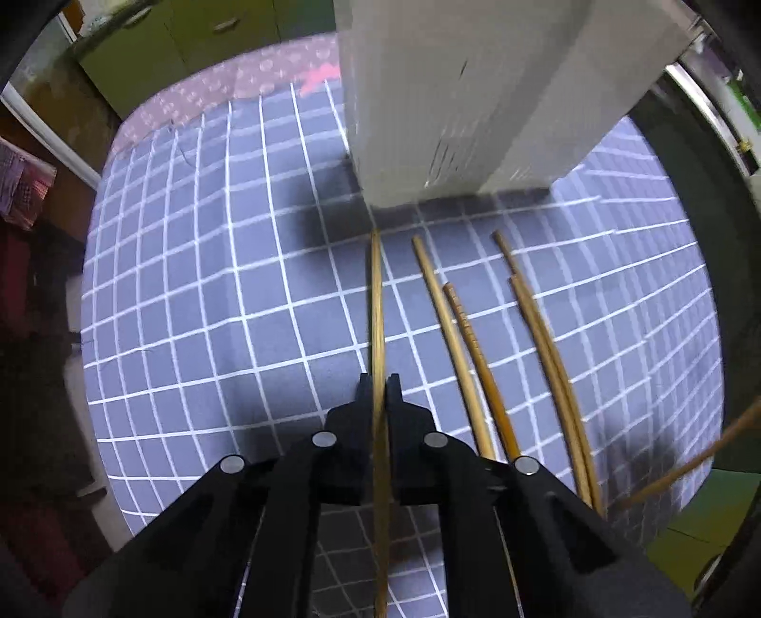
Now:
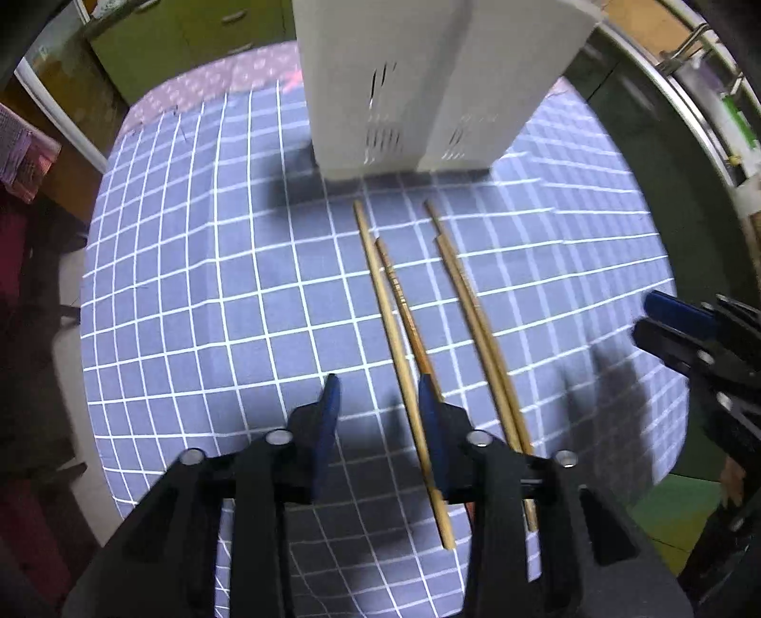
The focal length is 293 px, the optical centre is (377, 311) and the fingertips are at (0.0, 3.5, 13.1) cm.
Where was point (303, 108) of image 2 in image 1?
[328, 115]
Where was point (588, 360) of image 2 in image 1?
[648, 391]
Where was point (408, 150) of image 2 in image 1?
[478, 171]
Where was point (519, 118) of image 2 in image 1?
[597, 131]
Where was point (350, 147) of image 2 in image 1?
[411, 167]
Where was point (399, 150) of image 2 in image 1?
[468, 171]
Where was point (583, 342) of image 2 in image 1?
[645, 373]
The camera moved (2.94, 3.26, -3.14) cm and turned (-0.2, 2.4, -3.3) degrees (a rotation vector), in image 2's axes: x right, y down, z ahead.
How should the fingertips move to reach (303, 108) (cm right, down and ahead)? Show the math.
In image 1: (328, 115)
Lens distortion: too large to triangulate
Estimated depth ≈ 19.8 cm
Right of the camera ≈ -6.3 cm
Down from the camera ≈ -17.2 cm
Offset = (right, down, depth) - fingertips = (-6.3, -17.2, 19.8) - (0.0, 3.5, 13.1) = (-6.3, -20.7, 6.7) cm
If I closed now, would that point be between the fingertips? no
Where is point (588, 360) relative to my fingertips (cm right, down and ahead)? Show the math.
In image 1: (648, 391)
Lens distortion: too large to triangulate
Estimated depth ≈ 17.9 cm
Right of the camera ≈ 16.1 cm
Down from the camera ≈ 3.7 cm
Offset = (right, down, depth) - fingertips = (16.1, 3.7, 17.9) - (0.0, 3.5, 13.1) = (16.1, 0.2, 4.8) cm
If I closed now, would that point be between the fingertips? no
